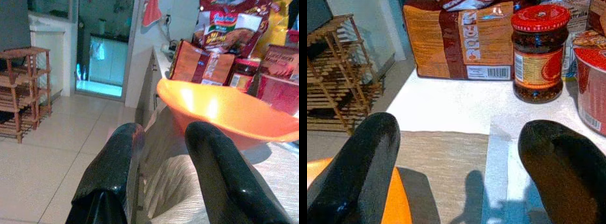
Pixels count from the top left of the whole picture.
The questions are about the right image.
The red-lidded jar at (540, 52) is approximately 52 millimeters in width.
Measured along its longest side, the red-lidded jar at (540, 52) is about 111 millimeters.
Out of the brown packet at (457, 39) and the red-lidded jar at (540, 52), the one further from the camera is the brown packet.
